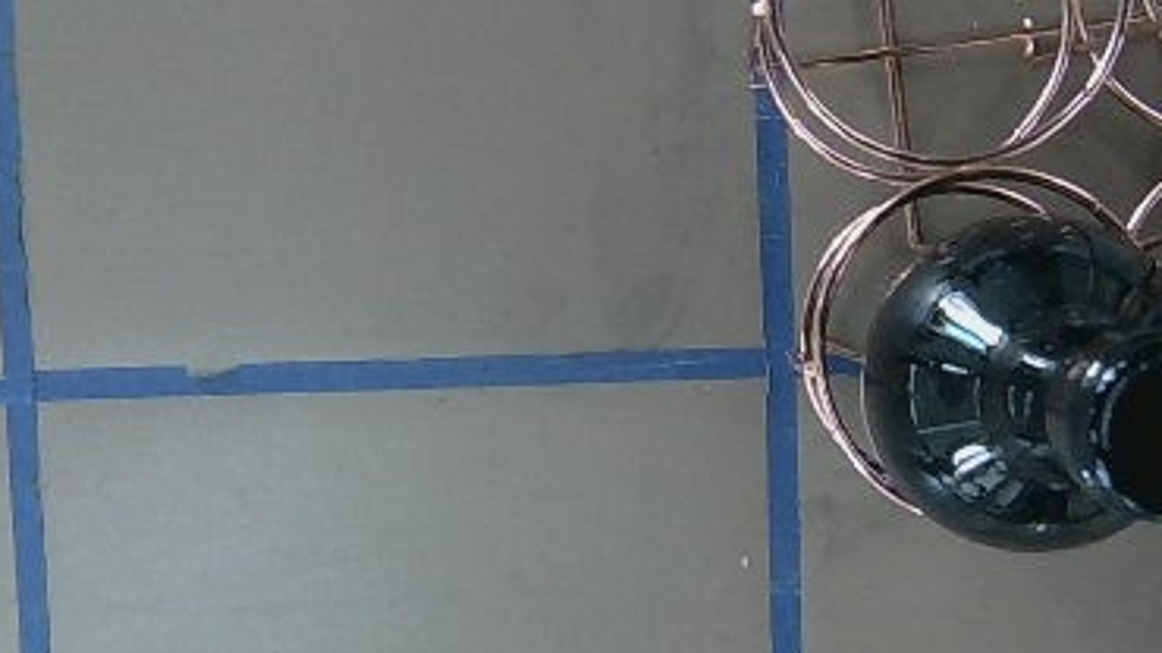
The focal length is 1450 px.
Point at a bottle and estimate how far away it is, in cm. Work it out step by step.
Location: (993, 356)
Edges: (1017, 217), (1097, 536)
Size in pixels = √((1097 - 1017)² + (536 - 217)²) = 329 px
True size ≈ 6.9 cm
Depth = focal length · true size / size in pixels = 1450 · 6.9 / 329 = 30.4 cm
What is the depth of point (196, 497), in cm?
46.9
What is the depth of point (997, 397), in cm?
27.4
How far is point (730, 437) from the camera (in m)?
0.465
